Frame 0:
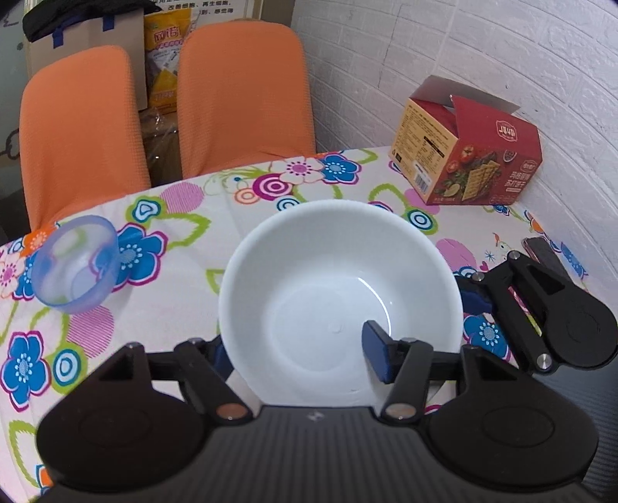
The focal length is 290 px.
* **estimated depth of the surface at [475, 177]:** 0.35 metres
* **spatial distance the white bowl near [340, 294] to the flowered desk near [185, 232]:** 0.20 metres
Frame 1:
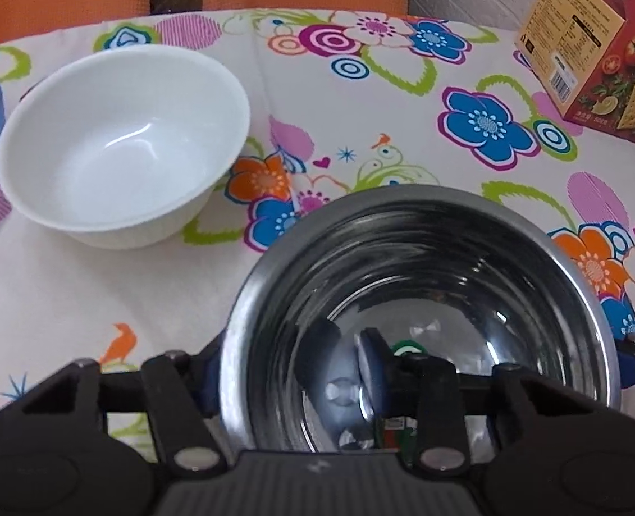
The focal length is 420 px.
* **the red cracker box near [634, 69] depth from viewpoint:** 0.24 metres
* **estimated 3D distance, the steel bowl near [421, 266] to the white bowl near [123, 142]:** 0.17 metres
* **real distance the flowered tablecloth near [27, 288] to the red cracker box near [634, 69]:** 0.43 metres
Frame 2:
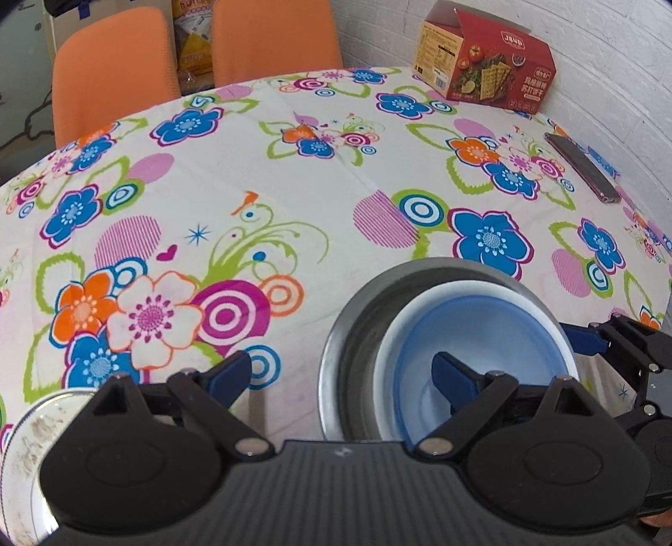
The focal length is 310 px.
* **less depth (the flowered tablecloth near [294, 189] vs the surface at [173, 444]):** the surface at [173, 444]
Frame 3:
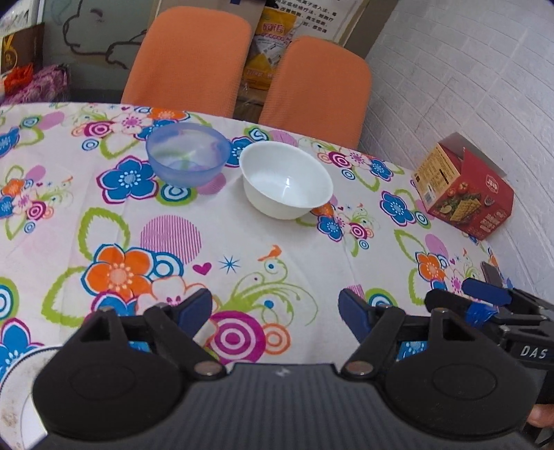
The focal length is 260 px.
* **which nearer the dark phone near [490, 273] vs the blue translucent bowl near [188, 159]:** the blue translucent bowl
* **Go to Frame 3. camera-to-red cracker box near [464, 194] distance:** 0.42 metres
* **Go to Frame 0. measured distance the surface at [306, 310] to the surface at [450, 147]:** 0.28 metres
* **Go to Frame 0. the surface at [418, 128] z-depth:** 0.36 metres
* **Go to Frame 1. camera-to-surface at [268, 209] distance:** 0.20 metres
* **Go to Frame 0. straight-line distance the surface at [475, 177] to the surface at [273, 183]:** 0.28 metres
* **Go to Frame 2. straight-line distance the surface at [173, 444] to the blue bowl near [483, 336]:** 0.15 metres
